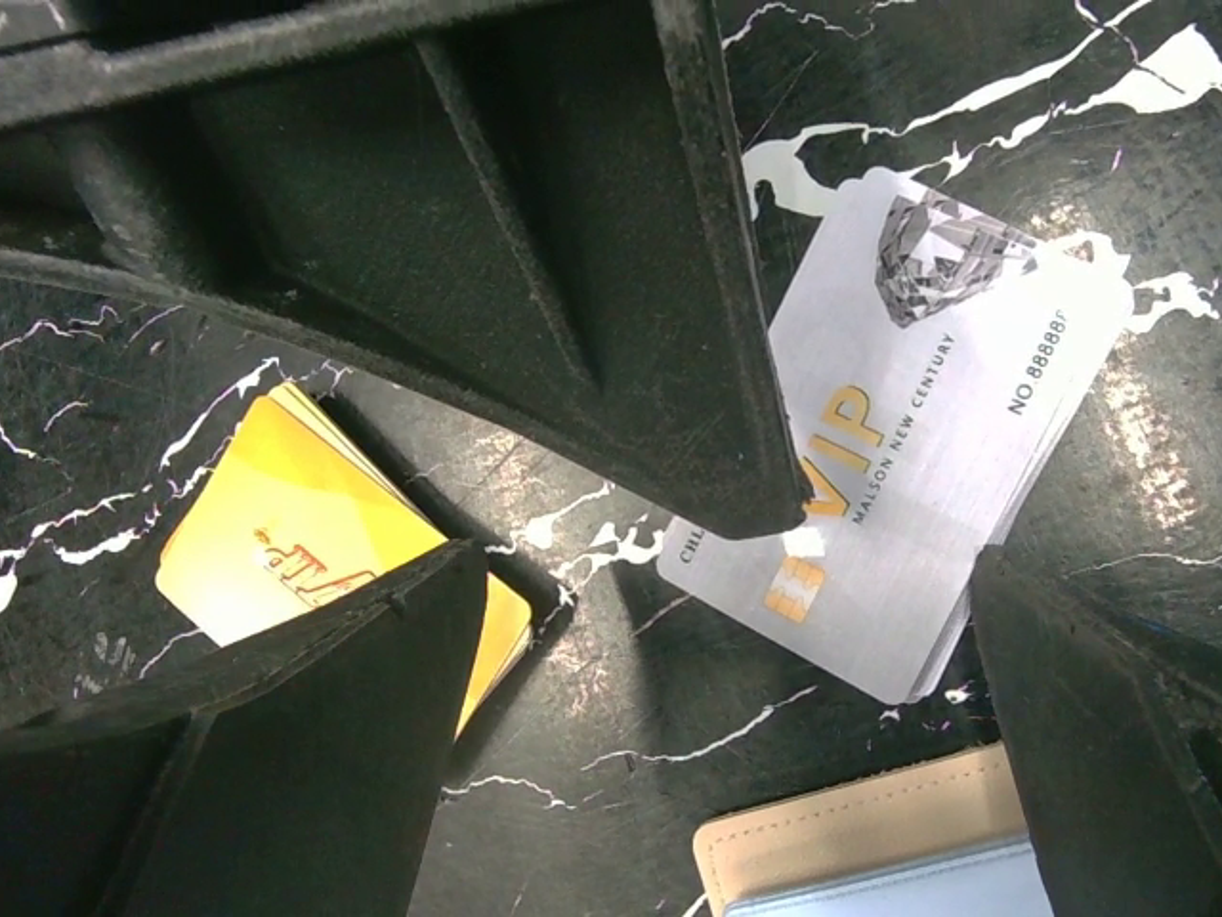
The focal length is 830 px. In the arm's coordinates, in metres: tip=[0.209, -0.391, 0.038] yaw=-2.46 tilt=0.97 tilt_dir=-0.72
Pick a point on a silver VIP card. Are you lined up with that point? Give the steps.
Silver VIP card: at (944, 411)
Where the gripper would land if lowered vertically: (751, 559)
Error right in the image: about 0.039 m
Error up in the image: about 0.028 m
Image right, in the arm's axes = (cos(yaw), sin(yaw)) = (cos(-2.46), sin(-2.46)) = (-0.777, -0.630)
Image up, in the arm's axes = (-sin(yaw), cos(yaw)) = (0.630, -0.777)
Move = error right * image right + error up * image up = 0.039 * (-0.777, -0.630) + 0.028 * (0.630, -0.777) = (-0.013, -0.046) m
Target = tip + move = (0.209, -0.391) + (-0.013, -0.046) = (0.196, -0.437) m
Length of the move = sqrt((-0.013)^2 + (-0.046)^2) = 0.048 m
Lined up (within 0.02 m)? 0.048 >= 0.02, so no
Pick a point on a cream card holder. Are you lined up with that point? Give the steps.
Cream card holder: at (858, 833)
Where the gripper would land if lowered vertically: (751, 559)
Error right in the image: about 0.022 m
Error up in the image: about -0.051 m
Image right, in the arm's axes = (cos(yaw), sin(yaw)) = (cos(-2.46), sin(-2.46)) = (-0.777, -0.630)
Image up, in the arm's axes = (-sin(yaw), cos(yaw)) = (0.630, -0.777)
Move = error right * image right + error up * image up = 0.022 * (-0.777, -0.630) + (-0.051) * (0.630, -0.777) = (-0.049, 0.026) m
Target = tip + move = (0.209, -0.391) + (-0.049, 0.026) = (0.160, -0.365) m
Length of the move = sqrt((-0.049)^2 + 0.026^2) = 0.055 m
Lined up (within 0.02 m)? 0.055 >= 0.02, so no
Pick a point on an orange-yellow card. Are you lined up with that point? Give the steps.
Orange-yellow card: at (289, 524)
Where the gripper would land if lowered vertically: (751, 559)
Error right in the image: about -0.105 m
Error up in the image: about 0.008 m
Image right, in the arm's axes = (cos(yaw), sin(yaw)) = (cos(-2.46), sin(-2.46)) = (-0.777, -0.630)
Image up, in the arm's axes = (-sin(yaw), cos(yaw)) = (0.630, -0.777)
Move = error right * image right + error up * image up = -0.105 * (-0.777, -0.630) + 0.008 * (0.630, -0.777) = (0.087, 0.060) m
Target = tip + move = (0.209, -0.391) + (0.087, 0.060) = (0.296, -0.331) m
Length of the move = sqrt(0.087^2 + 0.060^2) = 0.106 m
Lined up (within 0.02 m)? 0.106 >= 0.02, so no
